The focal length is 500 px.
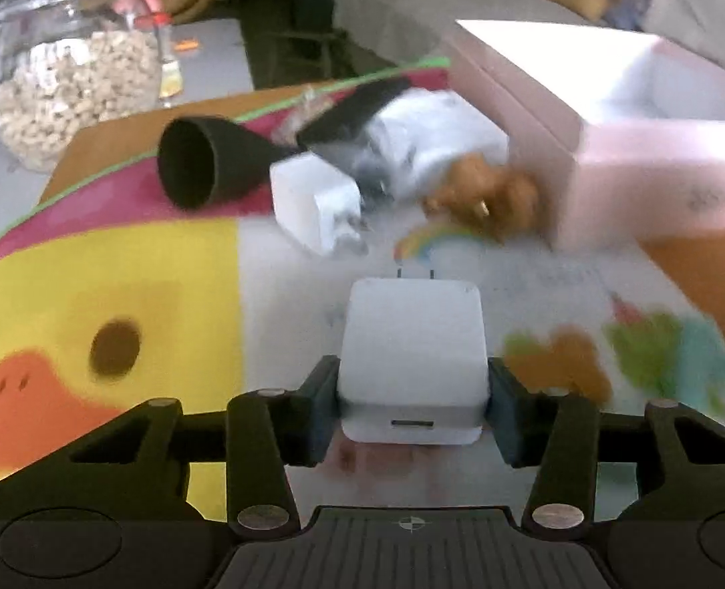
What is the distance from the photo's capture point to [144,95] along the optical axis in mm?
573

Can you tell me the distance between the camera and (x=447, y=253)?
222 mm

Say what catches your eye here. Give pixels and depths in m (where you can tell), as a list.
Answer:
- brown toy (489, 198): 0.232 m
- black funnel (202, 161)
- colourful play mat (75, 292): 0.198 m
- white power adapter (412, 345): 0.136 m

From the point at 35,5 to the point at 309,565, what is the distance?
2.240ft

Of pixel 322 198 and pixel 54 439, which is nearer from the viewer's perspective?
pixel 54 439

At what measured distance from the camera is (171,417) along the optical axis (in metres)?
0.092

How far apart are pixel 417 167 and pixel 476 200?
33 mm

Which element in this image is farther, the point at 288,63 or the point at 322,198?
the point at 288,63

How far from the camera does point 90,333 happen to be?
0.595 feet

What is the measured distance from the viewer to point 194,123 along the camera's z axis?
23.8 centimetres

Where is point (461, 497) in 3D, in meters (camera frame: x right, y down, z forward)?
(0.028, 0.060, 0.137)

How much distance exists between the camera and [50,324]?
18.3 centimetres

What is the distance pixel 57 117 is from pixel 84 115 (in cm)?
3.7

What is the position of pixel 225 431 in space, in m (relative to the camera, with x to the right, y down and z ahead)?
(-0.027, 0.027, 0.095)

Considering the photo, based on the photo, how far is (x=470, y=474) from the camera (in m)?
0.142

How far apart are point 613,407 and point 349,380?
0.313 ft

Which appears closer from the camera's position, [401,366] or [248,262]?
[401,366]

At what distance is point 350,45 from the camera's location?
1.652 metres
